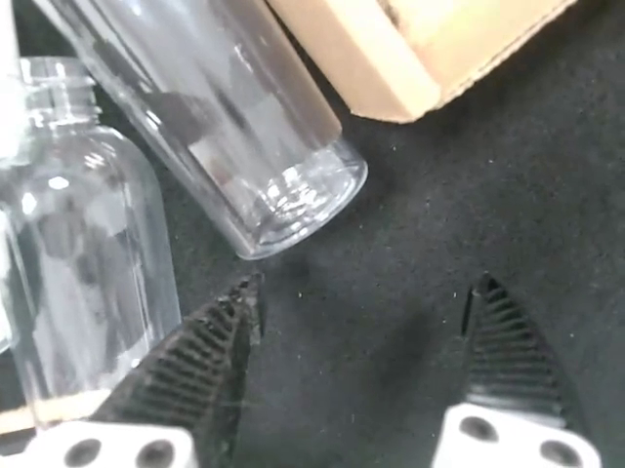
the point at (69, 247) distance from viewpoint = 108 millimeters
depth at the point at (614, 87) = 138 millimeters
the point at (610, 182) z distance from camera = 147 millimeters
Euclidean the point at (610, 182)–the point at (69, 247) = 164 millimeters
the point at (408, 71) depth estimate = 78 millimeters
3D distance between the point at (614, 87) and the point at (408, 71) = 100 millimeters
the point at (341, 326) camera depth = 152 millimeters
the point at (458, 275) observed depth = 152 millimeters
